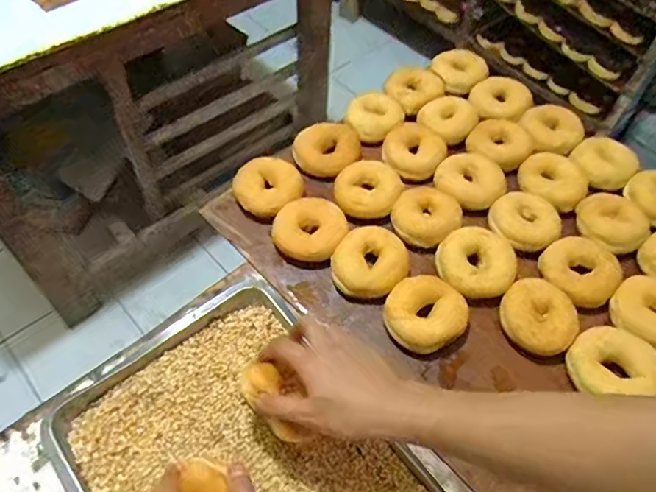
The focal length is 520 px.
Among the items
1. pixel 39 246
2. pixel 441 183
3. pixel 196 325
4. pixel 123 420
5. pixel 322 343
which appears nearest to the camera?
pixel 322 343

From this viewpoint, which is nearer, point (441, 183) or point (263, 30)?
point (441, 183)

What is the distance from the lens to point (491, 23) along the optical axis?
6.691 feet

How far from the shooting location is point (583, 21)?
5.448 ft

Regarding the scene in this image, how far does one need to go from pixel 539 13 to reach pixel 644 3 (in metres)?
0.342

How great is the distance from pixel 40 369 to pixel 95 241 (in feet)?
1.259

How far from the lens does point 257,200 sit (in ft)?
2.461

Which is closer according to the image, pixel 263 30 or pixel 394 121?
pixel 394 121

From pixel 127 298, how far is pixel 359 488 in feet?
4.002

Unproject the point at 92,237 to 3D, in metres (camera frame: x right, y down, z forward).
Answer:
(-0.660, -0.024, 1.460)

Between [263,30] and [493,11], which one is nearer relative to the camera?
[263,30]

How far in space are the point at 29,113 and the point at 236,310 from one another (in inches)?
31.18

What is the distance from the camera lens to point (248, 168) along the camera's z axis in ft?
2.537

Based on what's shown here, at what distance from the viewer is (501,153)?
80.6cm

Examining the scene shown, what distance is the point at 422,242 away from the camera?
70.9 cm

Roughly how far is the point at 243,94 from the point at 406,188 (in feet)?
3.514

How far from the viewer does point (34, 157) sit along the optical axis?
1.187 m

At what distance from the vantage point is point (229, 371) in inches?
23.99

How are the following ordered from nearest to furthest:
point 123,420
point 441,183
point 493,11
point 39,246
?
point 123,420 < point 441,183 < point 39,246 < point 493,11

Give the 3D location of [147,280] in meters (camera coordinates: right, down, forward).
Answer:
(-0.555, 0.105, 1.605)

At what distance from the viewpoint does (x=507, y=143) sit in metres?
0.813

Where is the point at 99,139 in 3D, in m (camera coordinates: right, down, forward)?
(-0.553, -0.257, 1.263)

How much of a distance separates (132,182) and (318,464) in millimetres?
1104
